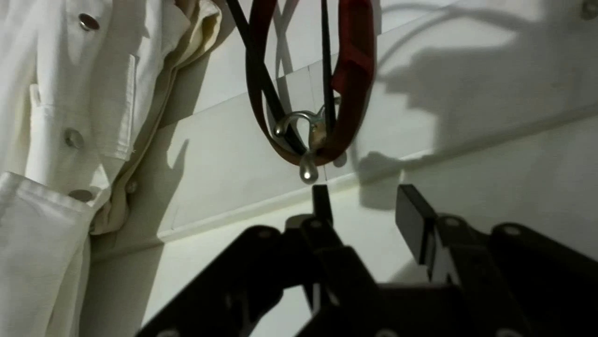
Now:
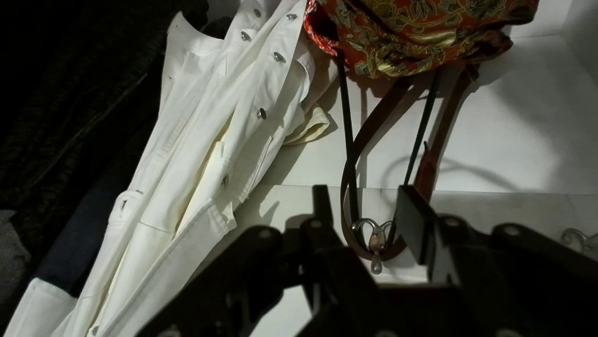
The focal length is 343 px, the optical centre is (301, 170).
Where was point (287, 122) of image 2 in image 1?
[152, 30]
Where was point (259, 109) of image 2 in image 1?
[80, 17]
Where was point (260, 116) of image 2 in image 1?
[87, 27]
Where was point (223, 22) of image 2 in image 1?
out of view
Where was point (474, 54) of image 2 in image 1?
out of view
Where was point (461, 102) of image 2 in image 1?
out of view
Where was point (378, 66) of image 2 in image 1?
out of view
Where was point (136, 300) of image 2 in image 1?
out of view
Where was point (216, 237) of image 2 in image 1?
[64, 223]
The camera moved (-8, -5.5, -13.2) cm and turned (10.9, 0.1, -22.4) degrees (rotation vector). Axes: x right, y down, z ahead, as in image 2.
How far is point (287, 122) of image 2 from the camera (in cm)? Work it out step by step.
In image 1: (152, 30)
Lens distortion: small
Without the rotation = (152, 30) rotated by (-10.9, -0.1, 22.4) degrees = (210, 58)
Shift in x = 210 − 287 = -77 px
Pixels from centre = 210 − 301 = -91 px
Depth = (focal length × move right − pixels from centre × move ahead) ÷ shift = (343 × (-8) − (-91) × (-13.2)) ÷ (-77) = (-2744 − 1201.2) ÷ (-77) = -3945.2 ÷ (-77) = 51.2 cm
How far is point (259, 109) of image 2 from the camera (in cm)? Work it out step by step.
In image 1: (80, 17)
Lens distortion: small
Without the rotation = (80, 17) rotated by (-10.9, -0.1, 22.4) degrees = (154, 23)
Shift in x = 154 − 259 = -105 px
Pixels from centre = 154 − 301 = -147 px
Depth = (focal length × move right − pixels from centre × move ahead) ÷ shift = (343 × (-8) − (-147) × (-13.2)) ÷ (-105) = (-2744 − 1940.4) ÷ (-105) = -4684.4 ÷ (-105) = 44.6 cm
